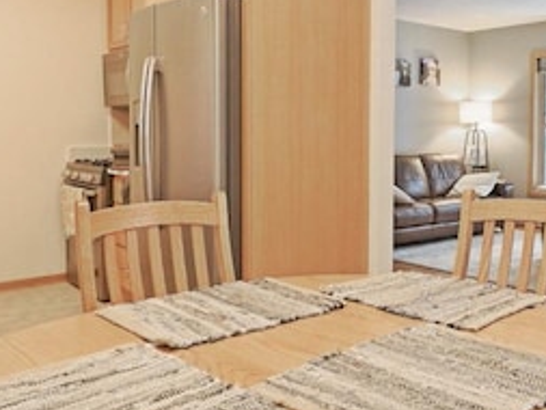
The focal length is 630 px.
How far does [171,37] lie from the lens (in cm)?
296

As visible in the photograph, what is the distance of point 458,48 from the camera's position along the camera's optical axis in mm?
7550

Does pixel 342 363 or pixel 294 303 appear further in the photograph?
pixel 294 303

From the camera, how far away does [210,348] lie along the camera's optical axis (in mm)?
1219

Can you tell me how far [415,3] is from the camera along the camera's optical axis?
5.93 metres

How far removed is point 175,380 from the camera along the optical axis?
3.43 feet

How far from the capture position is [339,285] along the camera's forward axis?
1608 mm

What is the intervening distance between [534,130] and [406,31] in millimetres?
1890

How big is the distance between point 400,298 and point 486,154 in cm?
653

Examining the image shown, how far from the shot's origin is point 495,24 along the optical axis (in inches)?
280

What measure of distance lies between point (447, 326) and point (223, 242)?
2.47ft

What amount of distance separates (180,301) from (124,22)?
358cm

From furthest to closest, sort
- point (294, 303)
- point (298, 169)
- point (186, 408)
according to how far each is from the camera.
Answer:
1. point (298, 169)
2. point (294, 303)
3. point (186, 408)

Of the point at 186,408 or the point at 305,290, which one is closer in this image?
the point at 186,408

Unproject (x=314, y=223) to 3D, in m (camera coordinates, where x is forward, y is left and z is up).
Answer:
(2.93, -0.21, -0.08)

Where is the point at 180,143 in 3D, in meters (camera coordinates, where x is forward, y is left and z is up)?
(2.91, 0.40, 0.28)

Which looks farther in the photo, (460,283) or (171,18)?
(171,18)

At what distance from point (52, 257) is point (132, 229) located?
3.43 metres

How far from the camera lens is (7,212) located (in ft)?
15.5

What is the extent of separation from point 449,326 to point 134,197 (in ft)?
7.53

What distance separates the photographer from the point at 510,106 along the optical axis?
720 cm

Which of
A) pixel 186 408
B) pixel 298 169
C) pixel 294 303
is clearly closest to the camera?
pixel 186 408

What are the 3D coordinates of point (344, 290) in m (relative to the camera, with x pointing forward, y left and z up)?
(1.56, -0.19, -0.21)
